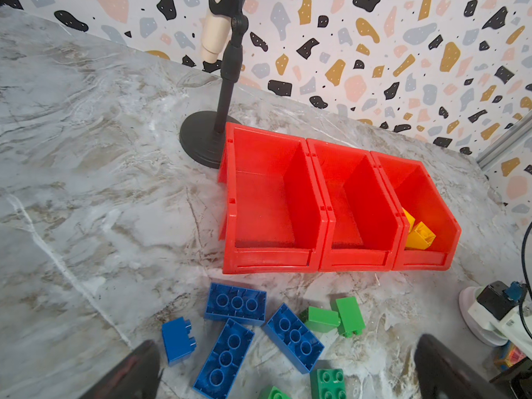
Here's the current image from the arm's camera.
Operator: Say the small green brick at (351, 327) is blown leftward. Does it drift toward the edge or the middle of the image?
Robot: The middle
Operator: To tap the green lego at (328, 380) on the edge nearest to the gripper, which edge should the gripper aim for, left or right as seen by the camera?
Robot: Left
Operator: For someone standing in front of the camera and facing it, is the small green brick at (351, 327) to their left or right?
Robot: Left
